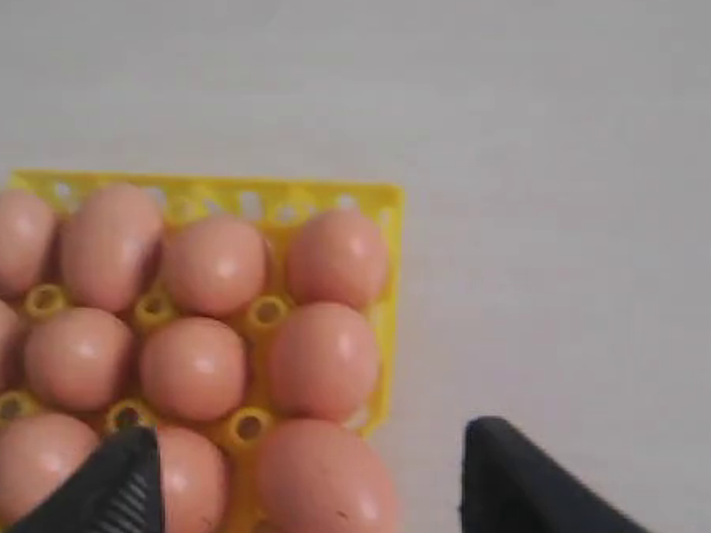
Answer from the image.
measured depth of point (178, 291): 30.9 centimetres
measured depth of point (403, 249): 38.5 centimetres
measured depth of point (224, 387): 29.4 centimetres
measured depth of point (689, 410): 34.0 centimetres
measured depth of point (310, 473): 25.8 centimetres
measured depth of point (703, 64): 42.9 centimetres
